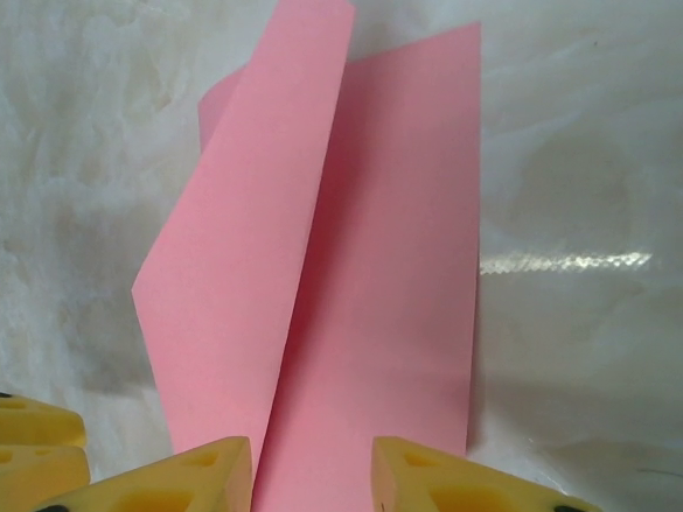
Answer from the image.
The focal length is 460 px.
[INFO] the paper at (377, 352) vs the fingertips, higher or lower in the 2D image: higher
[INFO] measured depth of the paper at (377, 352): 0.12 m
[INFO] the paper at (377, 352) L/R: right
